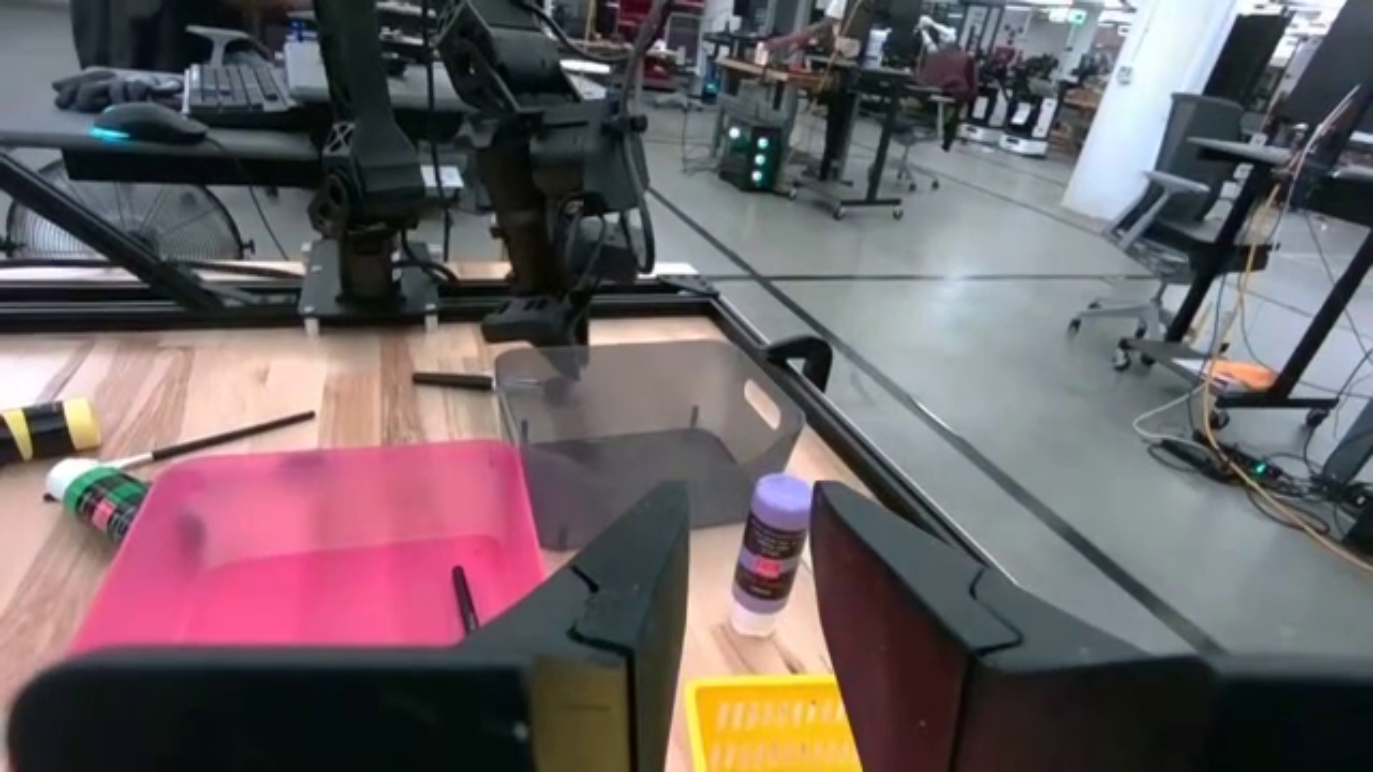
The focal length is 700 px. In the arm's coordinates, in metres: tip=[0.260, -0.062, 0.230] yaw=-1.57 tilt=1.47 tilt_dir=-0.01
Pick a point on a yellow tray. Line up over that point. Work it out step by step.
Yellow tray: at (775, 728)
Spot straight below the gripper: below the picture
Error right in the picture ~ 0.059 m
Error up in the picture ~ 0.128 m
Picture right, in the arm's axes = (cos(yaw), sin(yaw)) = (cos(-1.57), sin(-1.57)) = (0.001, -1.000)
Picture up, in the arm's axes = (-sin(yaw), cos(yaw)) = (1.000, 0.001)
Move = error right * picture right + error up * picture up = 0.059 * (0.001, -1.000) + 0.128 * (1.000, 0.001) = (0.128, -0.059) m
Goal = tip + move = (0.260, -0.062) + (0.128, -0.059) = (0.388, -0.121) m
Distance to move = sqrt(0.128**2 + (-0.059)**2) = 0.141 m
Lined up already (within 0.02 m)? 0.141 >= 0.02, so no
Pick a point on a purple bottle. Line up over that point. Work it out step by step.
Purple bottle: at (766, 550)
Spot straight below the gripper: below the picture
Error right in the picture ~ 0.055 m
Error up in the picture ~ 0.206 m
Picture right, in the arm's axes = (cos(yaw), sin(yaw)) = (cos(-1.57), sin(-1.57)) = (0.001, -1.000)
Picture up, in the arm's axes = (-sin(yaw), cos(yaw)) = (1.000, 0.001)
Move = error right * picture right + error up * picture up = 0.055 * (0.001, -1.000) + 0.206 * (1.000, 0.001) = (0.206, -0.055) m
Goal = tip + move = (0.260, -0.062) + (0.206, -0.055) = (0.466, -0.117) m
Distance to move = sqrt(0.206**2 + (-0.055)**2) = 0.213 m
Lined up already (within 0.02 m)? 0.213 >= 0.02, so no
